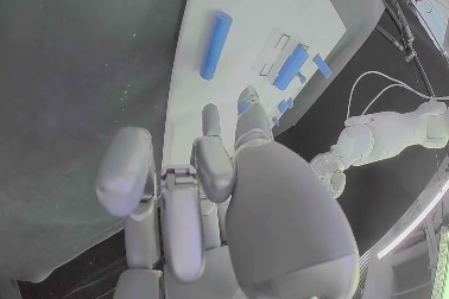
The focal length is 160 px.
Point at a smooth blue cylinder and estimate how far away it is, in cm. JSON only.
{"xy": [222, 21], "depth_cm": 10.5}
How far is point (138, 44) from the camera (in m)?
0.091
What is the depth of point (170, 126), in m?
0.180
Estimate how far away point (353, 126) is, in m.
0.383
